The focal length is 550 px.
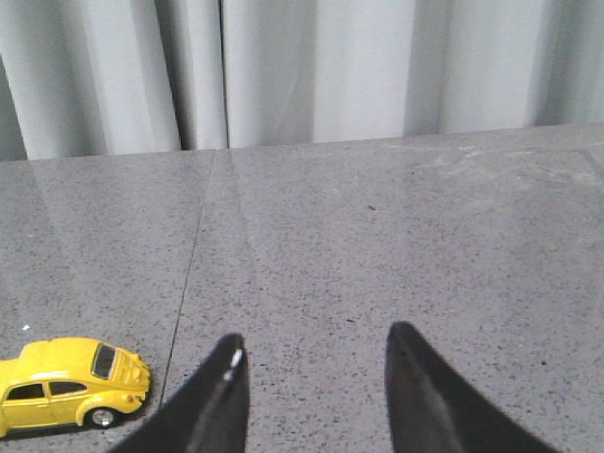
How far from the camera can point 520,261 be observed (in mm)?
443

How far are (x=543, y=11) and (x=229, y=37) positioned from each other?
37.0 cm

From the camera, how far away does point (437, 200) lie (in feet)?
1.783

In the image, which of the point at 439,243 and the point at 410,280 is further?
the point at 439,243

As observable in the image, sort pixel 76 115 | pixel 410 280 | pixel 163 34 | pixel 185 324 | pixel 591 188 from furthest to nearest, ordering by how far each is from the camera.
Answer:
1. pixel 76 115
2. pixel 163 34
3. pixel 591 188
4. pixel 410 280
5. pixel 185 324

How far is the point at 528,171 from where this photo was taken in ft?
1.948

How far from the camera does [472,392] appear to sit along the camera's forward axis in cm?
8.5

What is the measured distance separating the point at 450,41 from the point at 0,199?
54.8 centimetres

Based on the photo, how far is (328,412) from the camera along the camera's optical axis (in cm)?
32.0

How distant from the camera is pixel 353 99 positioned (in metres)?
0.702

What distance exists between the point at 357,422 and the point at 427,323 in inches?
3.93

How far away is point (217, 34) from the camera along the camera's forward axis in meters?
0.634

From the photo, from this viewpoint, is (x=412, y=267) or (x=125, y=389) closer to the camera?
(x=125, y=389)

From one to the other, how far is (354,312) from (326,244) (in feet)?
0.317

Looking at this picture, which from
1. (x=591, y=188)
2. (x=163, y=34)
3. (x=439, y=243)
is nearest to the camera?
(x=439, y=243)

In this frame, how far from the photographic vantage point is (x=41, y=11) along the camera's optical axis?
631 millimetres

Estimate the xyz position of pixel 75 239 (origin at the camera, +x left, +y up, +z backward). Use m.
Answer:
(0.208, -0.012, -0.511)

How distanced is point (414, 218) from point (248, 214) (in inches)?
6.29

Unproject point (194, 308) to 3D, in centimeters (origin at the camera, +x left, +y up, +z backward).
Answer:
(8.0, -6.1, -41.2)

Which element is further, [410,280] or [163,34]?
[163,34]

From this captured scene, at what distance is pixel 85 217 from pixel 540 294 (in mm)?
419

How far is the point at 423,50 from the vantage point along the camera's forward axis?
2.198ft

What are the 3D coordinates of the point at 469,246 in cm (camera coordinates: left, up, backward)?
(-14.3, -1.7, -46.7)
